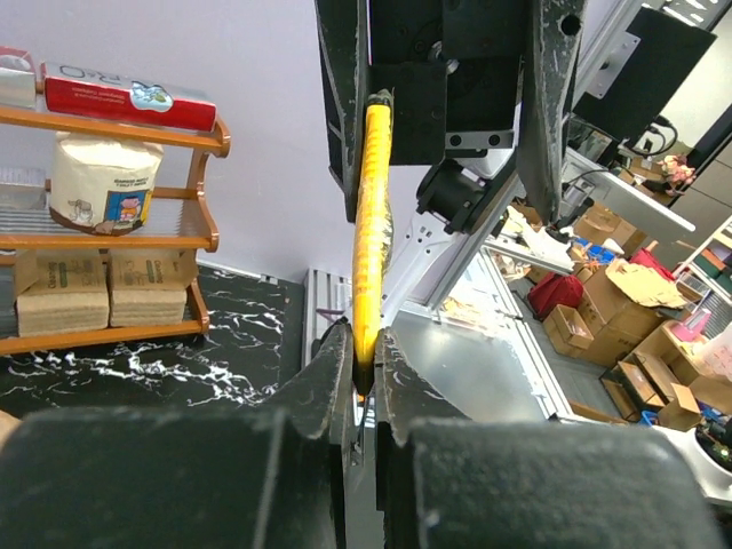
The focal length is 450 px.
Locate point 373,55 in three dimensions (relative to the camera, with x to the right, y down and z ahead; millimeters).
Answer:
(3, -112, 223)

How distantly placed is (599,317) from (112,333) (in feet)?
8.865

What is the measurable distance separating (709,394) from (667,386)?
0.194m

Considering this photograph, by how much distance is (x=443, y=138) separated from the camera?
230 millimetres

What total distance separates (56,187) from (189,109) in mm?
187

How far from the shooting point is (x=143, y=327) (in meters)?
0.652

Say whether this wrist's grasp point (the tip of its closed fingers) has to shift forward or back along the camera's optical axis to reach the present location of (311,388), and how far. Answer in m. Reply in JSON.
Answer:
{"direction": "back", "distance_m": 0.057}

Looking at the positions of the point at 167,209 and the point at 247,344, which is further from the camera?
the point at 247,344

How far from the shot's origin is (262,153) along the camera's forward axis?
2.635ft

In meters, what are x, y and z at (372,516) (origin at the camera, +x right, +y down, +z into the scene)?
(0.006, 0.317, 0.591)

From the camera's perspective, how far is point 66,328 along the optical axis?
593 mm

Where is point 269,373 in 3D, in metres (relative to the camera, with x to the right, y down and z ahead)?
(-0.157, 0.151, 0.713)

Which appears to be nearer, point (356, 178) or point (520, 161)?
point (356, 178)

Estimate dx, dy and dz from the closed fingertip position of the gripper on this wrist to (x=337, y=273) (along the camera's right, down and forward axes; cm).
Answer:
(-6.4, -3.0, 84.8)

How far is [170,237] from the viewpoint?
2.060 ft

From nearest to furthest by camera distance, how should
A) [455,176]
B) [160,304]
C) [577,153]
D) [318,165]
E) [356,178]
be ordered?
[356,178]
[455,176]
[160,304]
[318,165]
[577,153]

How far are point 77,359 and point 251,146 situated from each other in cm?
43.7

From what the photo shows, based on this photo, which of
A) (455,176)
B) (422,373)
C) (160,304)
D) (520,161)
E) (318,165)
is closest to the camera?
(422,373)

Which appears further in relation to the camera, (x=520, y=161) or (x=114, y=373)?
(x=114, y=373)

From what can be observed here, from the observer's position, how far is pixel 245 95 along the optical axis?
0.740 m

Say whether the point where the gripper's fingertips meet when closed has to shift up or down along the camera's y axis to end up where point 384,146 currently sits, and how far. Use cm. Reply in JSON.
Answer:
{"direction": "up", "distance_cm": 7.0}

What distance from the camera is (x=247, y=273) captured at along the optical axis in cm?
89.1

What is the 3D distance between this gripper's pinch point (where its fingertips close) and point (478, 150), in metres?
0.142

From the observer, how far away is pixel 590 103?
0.884 meters

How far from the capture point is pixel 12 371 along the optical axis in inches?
21.82

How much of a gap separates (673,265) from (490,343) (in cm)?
388.0

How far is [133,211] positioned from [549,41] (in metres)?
0.551
